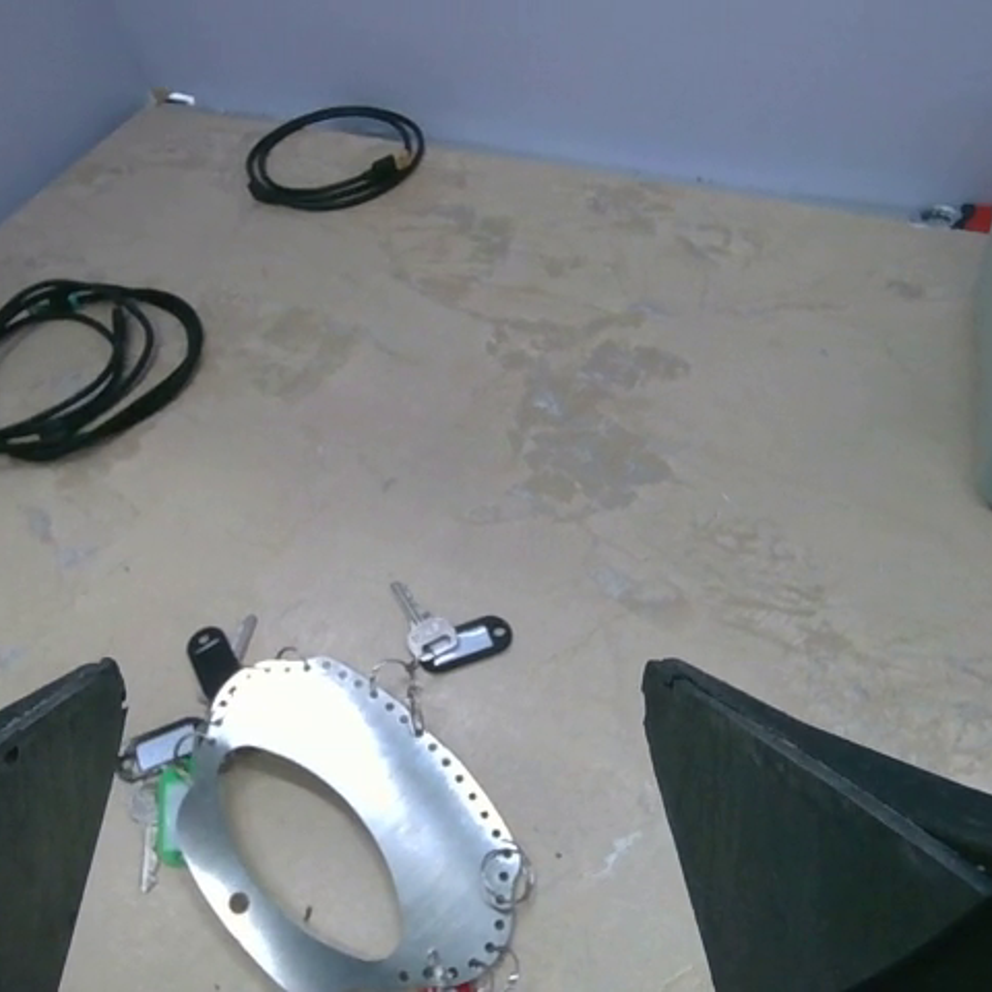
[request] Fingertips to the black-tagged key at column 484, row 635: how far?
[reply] 30.7 centimeters
